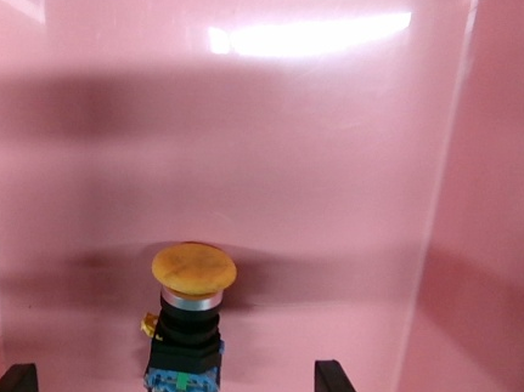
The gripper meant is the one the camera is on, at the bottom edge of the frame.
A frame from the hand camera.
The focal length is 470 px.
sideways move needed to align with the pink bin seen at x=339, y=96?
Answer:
7.1 cm to the right to line up with the pink bin seen at x=339, y=96.
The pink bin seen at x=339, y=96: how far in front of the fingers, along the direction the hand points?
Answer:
6.1 cm along the approach axis.
